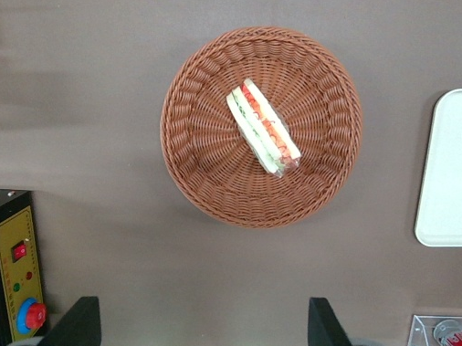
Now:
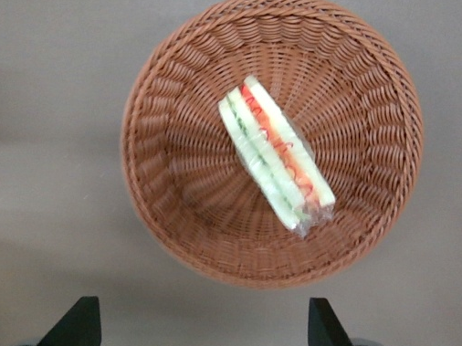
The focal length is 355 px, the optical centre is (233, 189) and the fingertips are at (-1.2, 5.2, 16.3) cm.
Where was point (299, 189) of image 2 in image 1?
[278, 148]
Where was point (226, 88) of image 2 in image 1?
[231, 87]
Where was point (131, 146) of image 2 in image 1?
[167, 125]
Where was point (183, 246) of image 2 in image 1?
[200, 198]
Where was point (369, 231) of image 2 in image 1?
[329, 186]
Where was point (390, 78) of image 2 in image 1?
[338, 80]
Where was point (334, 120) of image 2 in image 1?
[305, 110]
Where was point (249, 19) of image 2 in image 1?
[247, 42]
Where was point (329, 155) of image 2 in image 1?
[301, 134]
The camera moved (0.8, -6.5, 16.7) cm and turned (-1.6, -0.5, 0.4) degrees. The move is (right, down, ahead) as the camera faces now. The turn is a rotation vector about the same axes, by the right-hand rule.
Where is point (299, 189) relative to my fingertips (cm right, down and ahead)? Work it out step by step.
In image 1: (278, 148)
Lens distortion: small
Without the rotation = (278, 148) rotated by (1.6, 0.5, -0.4) degrees = (281, 138)
Shift in y = 138 − 189 = -51 px
Pixels from centre = 138 − 189 = -51 px
Depth = (focal length × move down − pixels from centre × move ahead) / shift = (355 × (-6.5) − (-51) × 16.7) / (-51) = (-2307.5 − (-851.7)) / (-51) = -1455.8 / (-51) = 28.5 cm
Right of the camera = (x − centre x) × depth / focal length = (299 − 233) × 28.5 / 355 = 5.3 cm
Down from the camera = (y − centre y) × depth / focal length = (189 − 189) × 28.5 / 355 = 0.0 cm
From the fingertips = (right, down, depth) − fingertips = (5.3, 0.0, 28.5) − (-1.2, 5.2, 16.3) = (6.5, -5.2, 12.2) cm
Between the fingers? no
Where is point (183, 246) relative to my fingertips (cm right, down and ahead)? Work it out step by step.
In image 1: (200, 198)
Lens distortion: small
Without the rotation = (200, 198) rotated by (1.6, 0.5, -0.4) degrees = (203, 188)
Shift in y = 188 − 246 = -58 px
Pixels from centre = 188 − 189 = -1 px
Depth = (focal length × move down − pixels from centre × move ahead) / shift = (355 × (-6.5) − (-1) × 16.7) / (-58) = (-2307.5 − (-16.7)) / (-58) = -2290.8 / (-58) = 39.5 cm
Right of the camera = (x − centre x) × depth / focal length = (183 − 233) × 39.5 / 355 = -5.6 cm
Down from the camera = (y − centre y) × depth / focal length = (246 − 189) × 39.5 / 355 = 6.3 cm
From the fingertips = (right, down, depth) − fingertips = (-5.6, 6.3, 39.5) − (-1.2, 5.2, 16.3) = (-4.4, 1.1, 23.2) cm
Between the fingers? no
